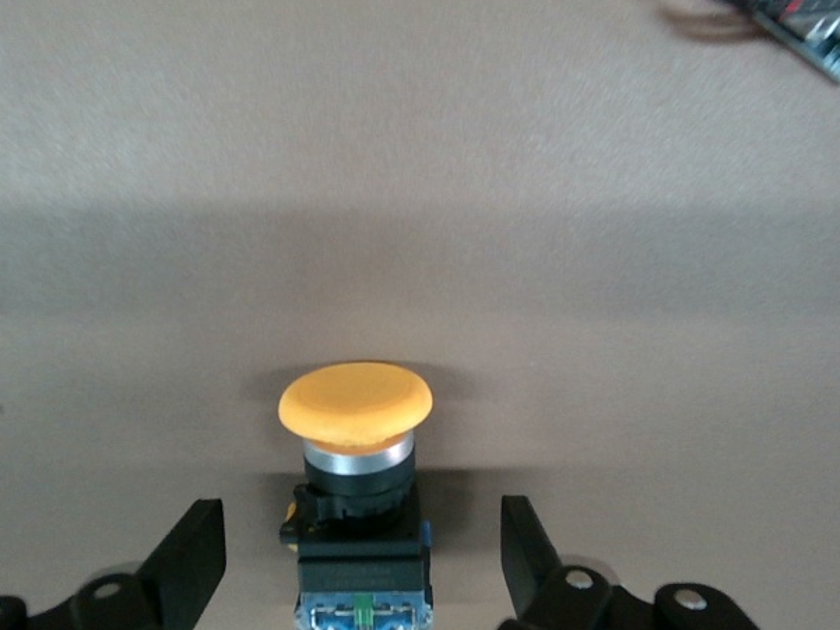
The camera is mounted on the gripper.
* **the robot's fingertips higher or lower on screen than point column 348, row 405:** lower
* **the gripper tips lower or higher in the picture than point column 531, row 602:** higher
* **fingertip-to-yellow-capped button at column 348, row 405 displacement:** 0.2 cm left, 4.0 cm up, 2.4 cm back
